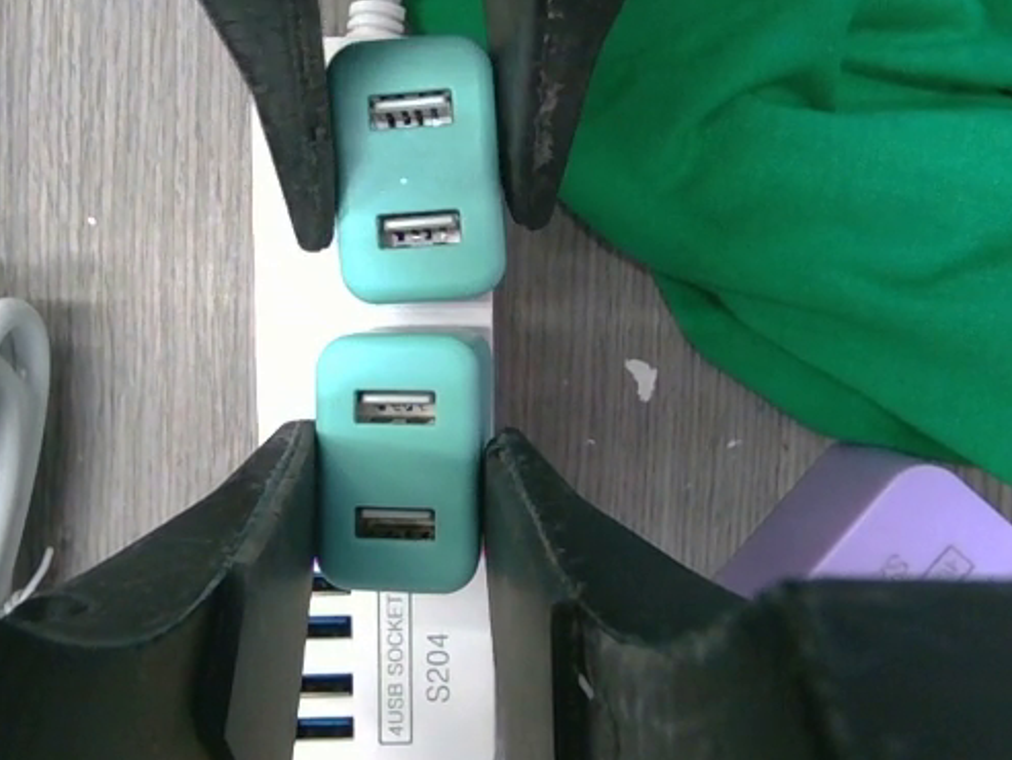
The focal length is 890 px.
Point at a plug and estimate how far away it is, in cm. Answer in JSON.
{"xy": [409, 87], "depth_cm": 13.2}
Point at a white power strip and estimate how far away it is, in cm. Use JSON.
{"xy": [415, 750], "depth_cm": 18.5}
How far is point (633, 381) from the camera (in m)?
0.212
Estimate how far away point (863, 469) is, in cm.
19.5
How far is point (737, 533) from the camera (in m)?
0.215
